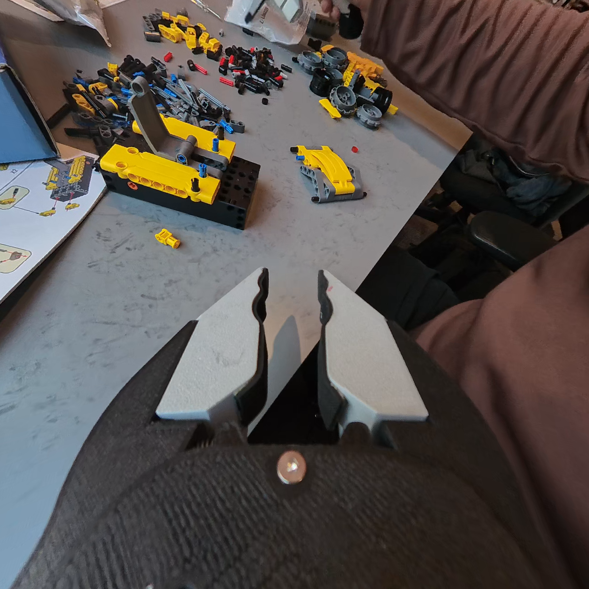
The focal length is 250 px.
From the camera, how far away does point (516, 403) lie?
161 millimetres

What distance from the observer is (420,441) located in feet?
0.189

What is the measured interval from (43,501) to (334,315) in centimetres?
15.4

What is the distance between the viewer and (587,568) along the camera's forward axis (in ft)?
0.385

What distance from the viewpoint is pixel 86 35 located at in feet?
0.870

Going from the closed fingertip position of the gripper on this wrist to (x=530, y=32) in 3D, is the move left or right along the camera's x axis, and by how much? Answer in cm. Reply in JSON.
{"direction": "right", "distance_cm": 26.7}

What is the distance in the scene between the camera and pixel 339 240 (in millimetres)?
236

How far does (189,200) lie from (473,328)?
261 mm

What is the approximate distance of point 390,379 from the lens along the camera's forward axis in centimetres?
7.2

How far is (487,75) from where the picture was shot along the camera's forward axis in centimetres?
30.9

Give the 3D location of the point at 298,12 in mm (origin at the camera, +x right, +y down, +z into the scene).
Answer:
(6, -386, 339)

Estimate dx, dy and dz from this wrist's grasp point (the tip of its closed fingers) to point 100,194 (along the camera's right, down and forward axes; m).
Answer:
(-0.145, -0.060, 0.032)

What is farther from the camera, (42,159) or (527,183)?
(527,183)

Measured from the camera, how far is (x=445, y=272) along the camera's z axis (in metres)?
0.743

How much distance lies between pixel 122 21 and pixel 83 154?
239 mm

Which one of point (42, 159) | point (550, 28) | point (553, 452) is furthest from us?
point (550, 28)

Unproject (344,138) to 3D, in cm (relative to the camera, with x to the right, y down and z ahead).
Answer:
(6.4, -20.2, 32.0)

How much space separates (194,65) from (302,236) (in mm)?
254

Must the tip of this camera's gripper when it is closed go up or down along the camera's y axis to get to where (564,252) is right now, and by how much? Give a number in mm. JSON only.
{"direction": "up", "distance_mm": 20}

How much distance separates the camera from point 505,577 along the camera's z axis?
0.123 ft

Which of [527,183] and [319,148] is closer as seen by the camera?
[319,148]

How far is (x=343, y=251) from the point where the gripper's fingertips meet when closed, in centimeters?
9.5

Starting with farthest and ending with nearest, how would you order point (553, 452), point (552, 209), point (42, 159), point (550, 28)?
1. point (552, 209)
2. point (550, 28)
3. point (42, 159)
4. point (553, 452)

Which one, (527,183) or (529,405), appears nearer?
(529,405)

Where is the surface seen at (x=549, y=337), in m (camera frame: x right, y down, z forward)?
(0.176, 0.030, 0.170)

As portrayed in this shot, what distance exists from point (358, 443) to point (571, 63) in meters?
0.464

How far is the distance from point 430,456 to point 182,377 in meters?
0.066
